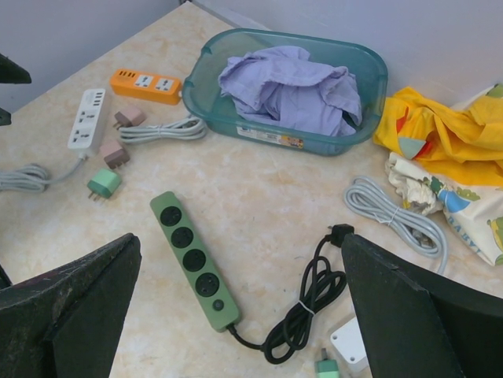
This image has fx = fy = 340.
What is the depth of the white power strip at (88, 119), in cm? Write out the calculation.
Actual size ~ 5.9 cm
Edges: (76, 116), (105, 125)
Size in pixels = sqrt((105 - 76)**2 + (125 - 116)**2) = 30 px
Distance = focal length * actual size / size in pixels = 340 * 5.9 / 30 = 66.9 cm
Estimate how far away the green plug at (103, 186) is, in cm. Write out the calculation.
Actual size ~ 4.7 cm
Edges: (93, 176), (112, 195)
Size in pixels = sqrt((112 - 93)**2 + (195 - 176)**2) = 27 px
Distance = focal length * actual size / size in pixels = 340 * 4.7 / 27 = 59.2 cm
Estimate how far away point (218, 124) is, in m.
0.641
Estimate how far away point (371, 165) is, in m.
0.628
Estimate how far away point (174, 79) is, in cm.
72.6
